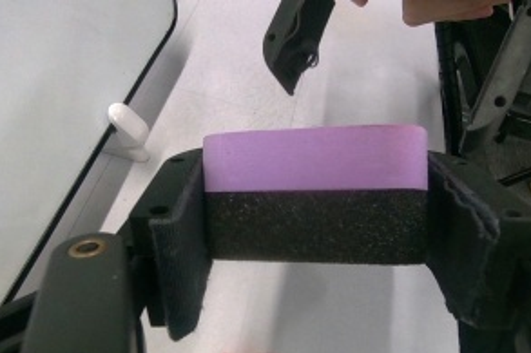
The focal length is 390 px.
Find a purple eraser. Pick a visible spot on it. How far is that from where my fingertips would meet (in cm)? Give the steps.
Where the fingertips would meet: at (307, 200), depth ~ 10.8 cm
Purple eraser: at (368, 158), depth ~ 9.4 cm
Ahead = object depth - fingertip depth = 9.4 - 10.8 = -1.4 cm
Right of the fingertips ~ 1.4 cm
Down from the fingertips ~ -1.0 cm
Straight-line distance = sqrt(ahead**2 + right**2 + down**2) = sqrt((-1.4)**2 + 1.4**2 + (-1.0)**2) = 2.2 cm
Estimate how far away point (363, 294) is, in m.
0.205
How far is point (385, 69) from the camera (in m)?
0.309
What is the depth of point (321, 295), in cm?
20.0
